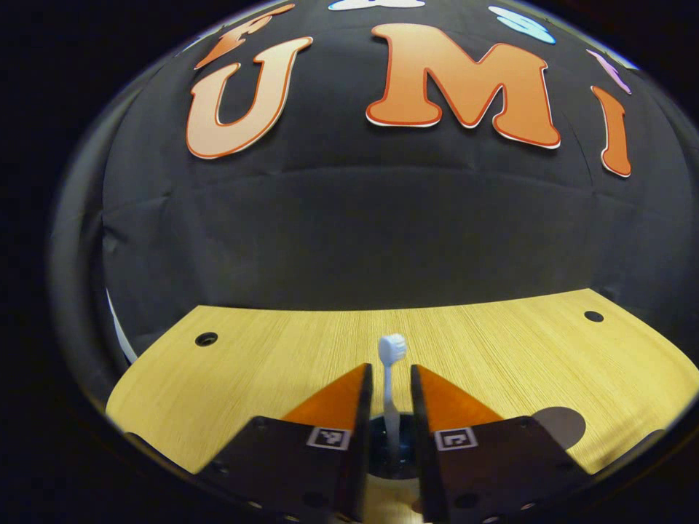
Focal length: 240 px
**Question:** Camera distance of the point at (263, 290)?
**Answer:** 51.9 centimeters

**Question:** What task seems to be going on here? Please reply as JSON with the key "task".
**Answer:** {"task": "handling a thin, pale stick-like object at a wooden table"}

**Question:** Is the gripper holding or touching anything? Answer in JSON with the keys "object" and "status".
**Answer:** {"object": "thin whitish stick-like item with a wider tip", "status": "between the fingers, apparently held"}

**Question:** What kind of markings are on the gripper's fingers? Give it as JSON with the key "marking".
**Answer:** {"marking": "black and white square tags, one on each finger"}

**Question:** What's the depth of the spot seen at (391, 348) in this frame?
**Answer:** 14.2 centimeters

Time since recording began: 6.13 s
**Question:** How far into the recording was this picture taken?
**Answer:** It was taken 6.13 seconds into the recording.

